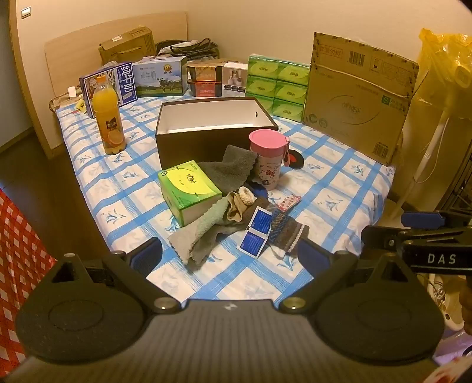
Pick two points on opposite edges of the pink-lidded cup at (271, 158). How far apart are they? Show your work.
Actual size ≈ 15.3 cm
Edges: (268, 129), (274, 187)
Size in the image = √((274 − 268)² + (187 − 129)²) = 58 px
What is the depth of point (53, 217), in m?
1.08
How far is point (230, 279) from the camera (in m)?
0.39
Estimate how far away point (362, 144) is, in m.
0.71
